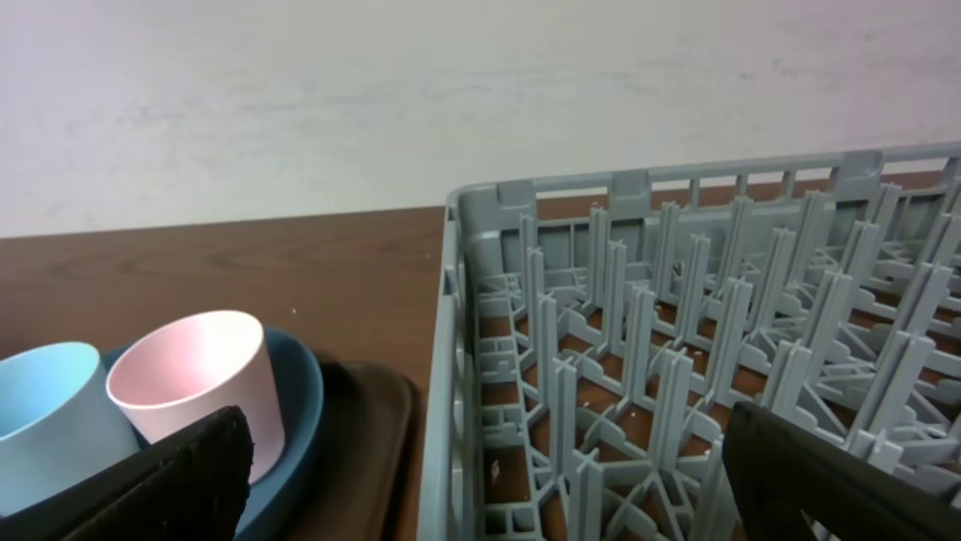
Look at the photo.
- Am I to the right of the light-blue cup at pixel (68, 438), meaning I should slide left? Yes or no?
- yes
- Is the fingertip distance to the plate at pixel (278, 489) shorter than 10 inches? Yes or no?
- yes
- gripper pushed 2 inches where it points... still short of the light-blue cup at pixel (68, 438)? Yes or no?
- yes
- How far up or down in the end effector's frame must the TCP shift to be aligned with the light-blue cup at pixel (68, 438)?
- down 3.9 inches
